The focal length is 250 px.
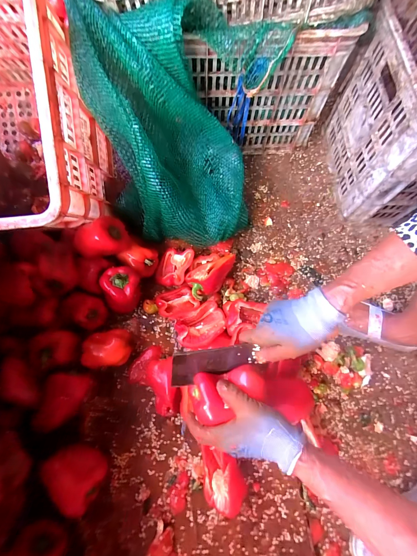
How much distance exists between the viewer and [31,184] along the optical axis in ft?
1.946

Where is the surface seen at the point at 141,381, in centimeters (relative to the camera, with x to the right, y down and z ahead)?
(-13.9, 21.3, 52.3)

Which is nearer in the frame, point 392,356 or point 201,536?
point 201,536

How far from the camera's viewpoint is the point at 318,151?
2.431 ft

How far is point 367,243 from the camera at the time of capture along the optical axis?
2.127 feet

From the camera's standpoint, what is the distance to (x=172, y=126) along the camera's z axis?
0.510 m

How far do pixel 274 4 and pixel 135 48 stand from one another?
0.285 m

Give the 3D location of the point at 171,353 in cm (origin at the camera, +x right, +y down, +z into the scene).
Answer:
(-7.9, 16.0, 54.0)

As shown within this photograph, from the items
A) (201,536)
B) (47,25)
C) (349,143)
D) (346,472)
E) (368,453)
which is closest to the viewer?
(346,472)

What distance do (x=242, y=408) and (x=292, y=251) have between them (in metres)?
0.426

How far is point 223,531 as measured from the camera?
17.63 inches

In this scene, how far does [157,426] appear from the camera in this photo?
49.7 centimetres

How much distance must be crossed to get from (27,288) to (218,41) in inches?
22.28

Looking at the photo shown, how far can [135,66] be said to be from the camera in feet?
1.366

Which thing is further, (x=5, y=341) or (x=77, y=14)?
(x=5, y=341)

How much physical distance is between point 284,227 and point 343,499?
0.540 meters

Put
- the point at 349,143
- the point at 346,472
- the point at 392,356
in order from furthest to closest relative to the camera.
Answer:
the point at 349,143, the point at 392,356, the point at 346,472

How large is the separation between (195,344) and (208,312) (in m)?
0.078

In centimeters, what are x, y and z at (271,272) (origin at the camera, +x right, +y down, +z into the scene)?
(15.4, -1.3, 61.7)

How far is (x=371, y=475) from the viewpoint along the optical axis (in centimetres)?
48.5

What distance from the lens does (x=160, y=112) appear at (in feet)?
1.584

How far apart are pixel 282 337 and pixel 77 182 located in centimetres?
43.6

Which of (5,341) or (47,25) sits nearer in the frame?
(47,25)
